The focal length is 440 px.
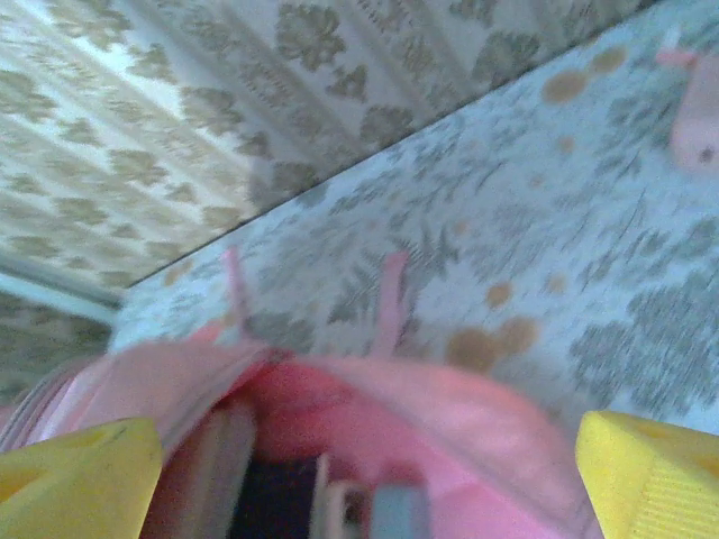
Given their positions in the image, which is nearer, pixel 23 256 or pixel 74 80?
pixel 74 80

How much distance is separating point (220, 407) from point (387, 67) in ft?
1.174

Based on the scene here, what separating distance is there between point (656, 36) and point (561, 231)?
0.638 ft

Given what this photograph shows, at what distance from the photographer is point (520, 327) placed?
13.58 inches

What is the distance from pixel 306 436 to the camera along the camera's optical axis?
37.3cm

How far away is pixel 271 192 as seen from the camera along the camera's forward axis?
0.593 meters

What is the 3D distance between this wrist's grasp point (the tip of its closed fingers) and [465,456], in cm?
18.4

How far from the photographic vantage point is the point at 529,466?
0.239 meters

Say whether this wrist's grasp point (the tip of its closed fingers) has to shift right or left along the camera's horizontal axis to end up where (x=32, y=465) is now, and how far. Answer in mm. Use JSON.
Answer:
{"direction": "left", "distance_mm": 55}

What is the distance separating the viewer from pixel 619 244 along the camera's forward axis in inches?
12.81

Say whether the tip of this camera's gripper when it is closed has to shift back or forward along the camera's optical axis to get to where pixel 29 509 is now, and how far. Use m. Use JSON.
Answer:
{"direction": "back", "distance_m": 0.034}

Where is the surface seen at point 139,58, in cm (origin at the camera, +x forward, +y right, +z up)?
(42.0, -21.6, 20.4)

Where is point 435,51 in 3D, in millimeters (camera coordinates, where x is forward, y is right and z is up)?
(425, 71, 213)

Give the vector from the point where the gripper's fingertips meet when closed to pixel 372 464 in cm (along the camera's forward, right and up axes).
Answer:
(23.5, 0.6, -11.1)

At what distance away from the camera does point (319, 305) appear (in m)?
0.485

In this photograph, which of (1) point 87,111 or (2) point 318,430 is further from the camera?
(1) point 87,111

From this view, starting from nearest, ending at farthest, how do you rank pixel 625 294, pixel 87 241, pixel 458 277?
pixel 625 294, pixel 458 277, pixel 87 241

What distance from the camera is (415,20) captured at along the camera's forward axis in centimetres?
39.8

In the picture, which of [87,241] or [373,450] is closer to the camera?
[373,450]

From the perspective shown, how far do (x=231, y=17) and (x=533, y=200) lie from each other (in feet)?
1.029

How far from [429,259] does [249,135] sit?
0.846ft

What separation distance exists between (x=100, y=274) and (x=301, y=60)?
56.1 centimetres

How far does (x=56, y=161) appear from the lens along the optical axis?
53.0 centimetres

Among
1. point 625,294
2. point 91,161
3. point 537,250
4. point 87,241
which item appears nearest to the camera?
point 625,294

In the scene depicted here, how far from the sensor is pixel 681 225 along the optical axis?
0.306 m

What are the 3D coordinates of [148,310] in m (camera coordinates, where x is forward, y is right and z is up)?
(0.714, -0.350, -0.068)

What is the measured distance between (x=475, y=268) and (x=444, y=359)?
0.278 ft
